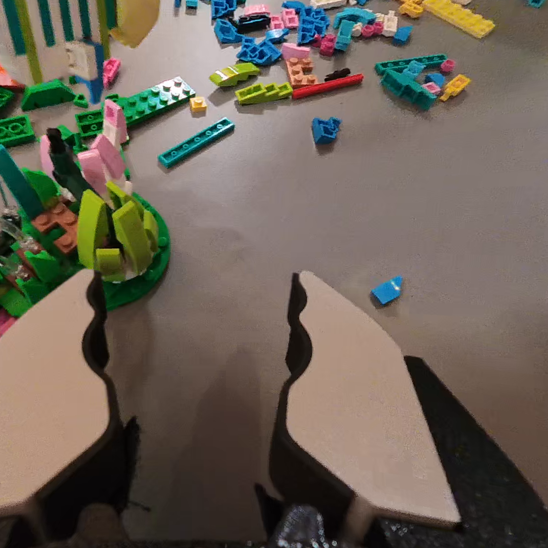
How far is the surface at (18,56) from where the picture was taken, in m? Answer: Close to 0.094m.
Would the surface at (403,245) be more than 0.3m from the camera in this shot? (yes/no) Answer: no
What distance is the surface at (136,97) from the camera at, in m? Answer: The camera is 0.214m from the surface at (136,97).
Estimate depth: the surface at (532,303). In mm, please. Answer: I'd estimate 205mm.
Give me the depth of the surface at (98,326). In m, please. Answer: Roughly 0.092m from the viewpoint.
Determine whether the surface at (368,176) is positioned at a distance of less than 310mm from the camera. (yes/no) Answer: yes
